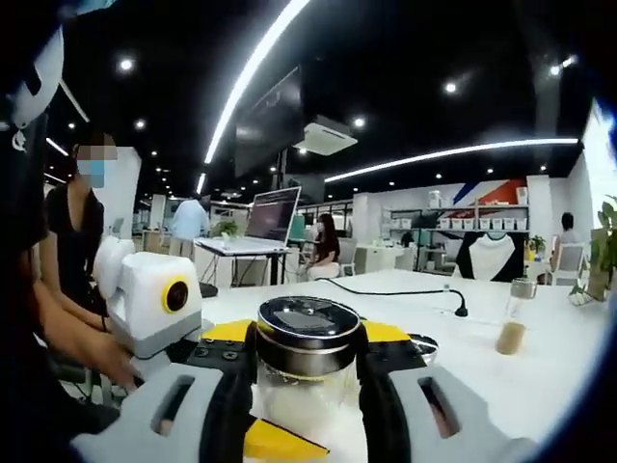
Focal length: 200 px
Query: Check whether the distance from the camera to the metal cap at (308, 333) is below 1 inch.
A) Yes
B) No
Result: B
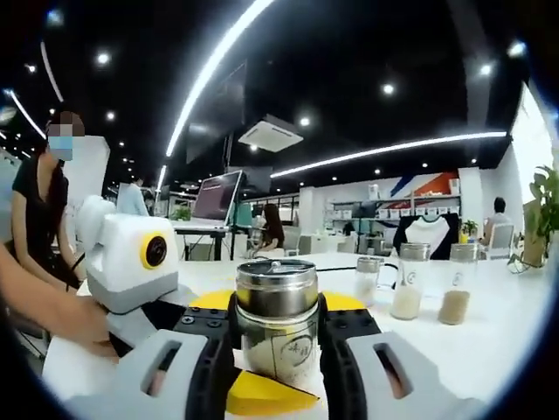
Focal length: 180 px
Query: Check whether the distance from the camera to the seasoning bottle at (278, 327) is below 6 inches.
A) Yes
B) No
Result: A
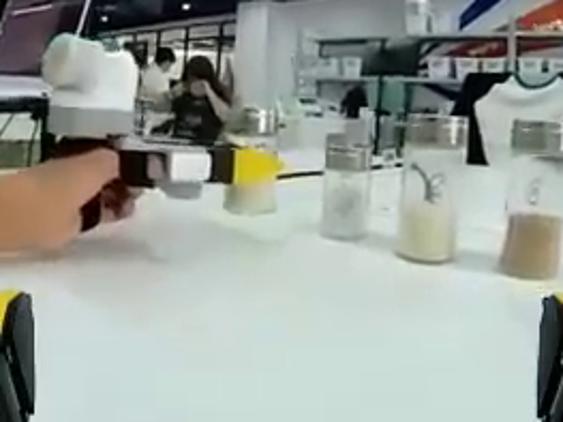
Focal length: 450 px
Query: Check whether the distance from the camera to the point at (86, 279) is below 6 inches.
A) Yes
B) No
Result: B
